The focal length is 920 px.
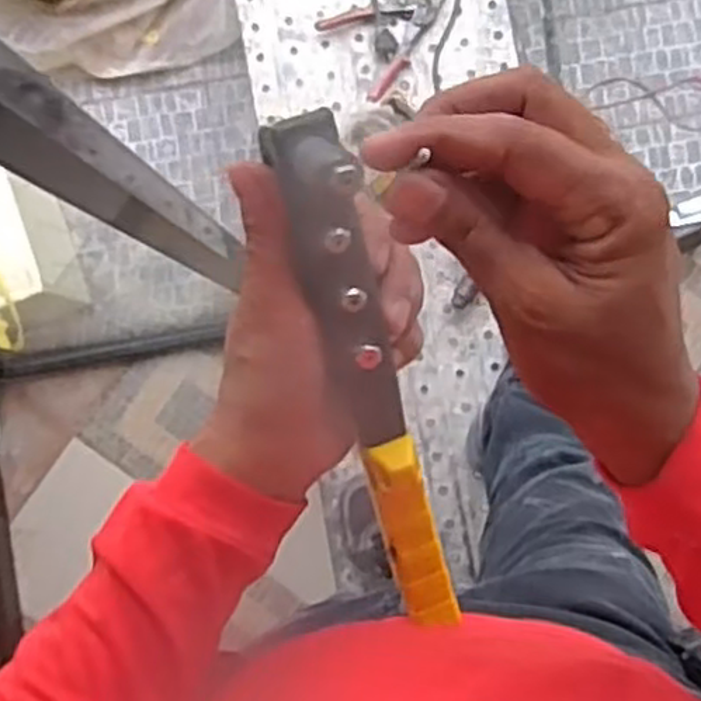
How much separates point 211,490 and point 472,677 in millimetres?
123

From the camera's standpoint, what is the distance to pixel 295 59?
1.452m

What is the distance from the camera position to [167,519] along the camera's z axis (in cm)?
37.3

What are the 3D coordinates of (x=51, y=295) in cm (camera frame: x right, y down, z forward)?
(-73.5, -13.8, 232.2)

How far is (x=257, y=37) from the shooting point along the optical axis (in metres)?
1.458

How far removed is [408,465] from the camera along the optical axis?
39.3 centimetres

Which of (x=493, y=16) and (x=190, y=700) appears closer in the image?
(x=190, y=700)

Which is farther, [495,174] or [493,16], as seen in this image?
[493,16]

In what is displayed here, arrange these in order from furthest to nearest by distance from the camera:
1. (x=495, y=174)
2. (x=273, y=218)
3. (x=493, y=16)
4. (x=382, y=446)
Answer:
(x=493, y=16)
(x=382, y=446)
(x=273, y=218)
(x=495, y=174)

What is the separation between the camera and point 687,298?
2.289 meters

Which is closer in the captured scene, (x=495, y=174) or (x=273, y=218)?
(x=495, y=174)

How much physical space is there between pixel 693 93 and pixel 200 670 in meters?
2.275

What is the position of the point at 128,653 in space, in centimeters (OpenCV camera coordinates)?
(-8.4, 11.5, 36.6)

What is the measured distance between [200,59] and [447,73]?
1190 mm

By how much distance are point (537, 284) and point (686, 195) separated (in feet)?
7.220

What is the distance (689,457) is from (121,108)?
2387 mm

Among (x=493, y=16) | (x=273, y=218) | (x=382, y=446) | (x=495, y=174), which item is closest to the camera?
(x=495, y=174)

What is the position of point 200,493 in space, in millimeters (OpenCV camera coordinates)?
(-59, 56, 373)

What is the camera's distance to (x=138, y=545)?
37.2 centimetres

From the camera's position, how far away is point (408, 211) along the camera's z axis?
0.926ft

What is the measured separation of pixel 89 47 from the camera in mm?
2326

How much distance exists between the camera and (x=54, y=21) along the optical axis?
7.512ft

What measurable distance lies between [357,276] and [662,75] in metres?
2.216
